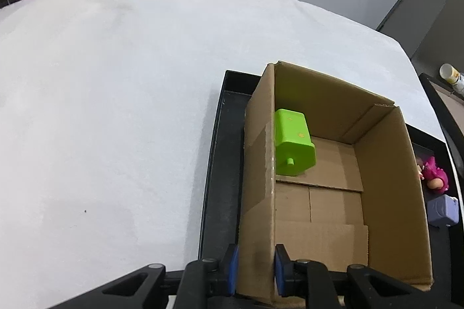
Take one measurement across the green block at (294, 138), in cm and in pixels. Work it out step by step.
True span ≈ 6.9 cm
Edges: (293, 111), (296, 176)
Apparent span = sqrt((296 - 293)^2 + (176 - 111)^2) = 65 px
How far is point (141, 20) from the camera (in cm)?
32.9
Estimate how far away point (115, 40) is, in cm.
29.6
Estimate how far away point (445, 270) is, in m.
0.312
